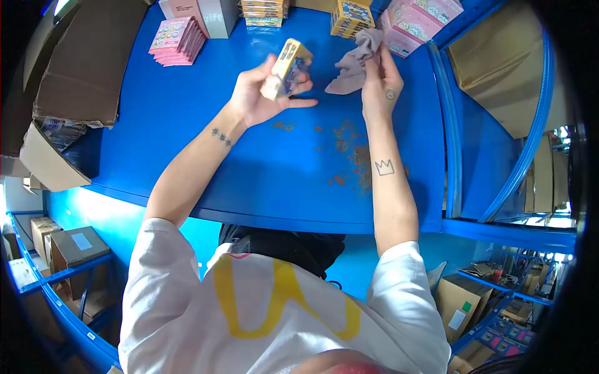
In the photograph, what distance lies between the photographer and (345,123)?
0.334 metres

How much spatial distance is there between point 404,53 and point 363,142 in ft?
0.925

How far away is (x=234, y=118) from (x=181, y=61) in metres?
0.197

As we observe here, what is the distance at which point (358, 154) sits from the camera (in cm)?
33.7

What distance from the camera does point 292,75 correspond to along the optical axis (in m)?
0.234

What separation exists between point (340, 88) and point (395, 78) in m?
0.098

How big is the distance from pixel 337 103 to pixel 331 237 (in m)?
0.382

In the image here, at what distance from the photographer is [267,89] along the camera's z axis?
219mm

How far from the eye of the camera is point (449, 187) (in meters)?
0.353

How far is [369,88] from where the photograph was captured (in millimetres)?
240

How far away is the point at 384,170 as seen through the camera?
27.7 cm

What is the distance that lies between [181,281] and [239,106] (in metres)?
0.257

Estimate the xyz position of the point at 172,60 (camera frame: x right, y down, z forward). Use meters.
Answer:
(-0.235, -0.231, 0.276)

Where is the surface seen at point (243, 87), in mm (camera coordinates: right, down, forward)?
(-64, -122, 238)

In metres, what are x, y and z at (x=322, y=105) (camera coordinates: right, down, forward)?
(0.059, -0.128, 0.329)

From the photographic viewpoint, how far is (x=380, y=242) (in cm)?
29.9

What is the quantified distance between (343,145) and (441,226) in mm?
333

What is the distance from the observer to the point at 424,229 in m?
0.355
